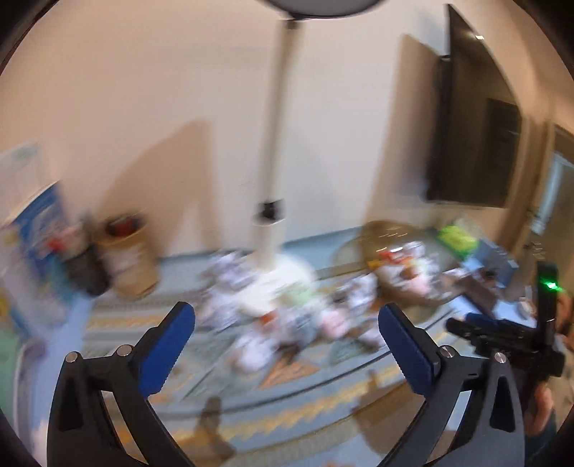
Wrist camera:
(1) Please tell me whether the spot at pixel (279,320) or the spot at pixel (259,170) is farther from the camera. Answer in a sentence.
Solution: The spot at pixel (259,170) is further away.
(2) Please tell me whether the spot at pixel (201,245) or the spot at pixel (313,400) is farther from the camera. Answer in a sentence.
Solution: The spot at pixel (201,245) is further away.
(3) Please tell me whether the spot at pixel (291,343) or the spot at pixel (438,185) is farther from the camera. Answer in a sentence.
Solution: The spot at pixel (438,185) is further away.
(4) Tell me the distance from the camera to the spot at pixel (376,241). Tell me briefly.
Solution: 0.468 meters, roughly.
(5) How much is the distance from the spot at pixel (438,185) to the spot at pixel (259,170)? Tell me briefly.
Solution: Somewhere around 0.400 meters.
(6) Let me check the distance from the spot at pixel (376,241) to the spot at pixel (313,400). Tell me briefly.
Solution: 0.360 meters
(7) Measure the spot at pixel (291,343) to the spot at pixel (201,245), straight line. Answer in a sentence.
Solution: The distance is about 0.258 meters.
